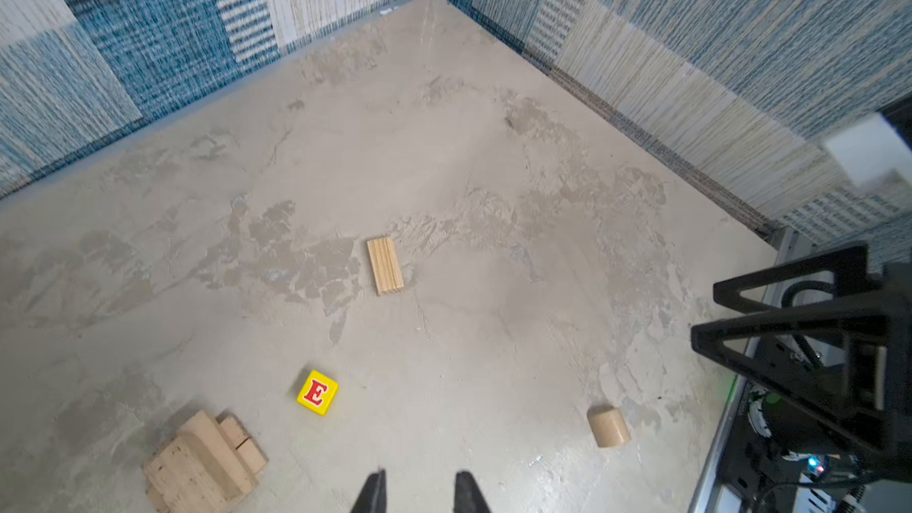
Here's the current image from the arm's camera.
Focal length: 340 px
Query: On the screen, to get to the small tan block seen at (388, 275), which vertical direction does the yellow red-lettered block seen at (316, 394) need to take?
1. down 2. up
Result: 2
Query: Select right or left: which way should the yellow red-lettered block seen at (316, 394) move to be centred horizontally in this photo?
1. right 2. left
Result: 1
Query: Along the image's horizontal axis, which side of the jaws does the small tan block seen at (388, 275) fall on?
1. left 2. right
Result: 1
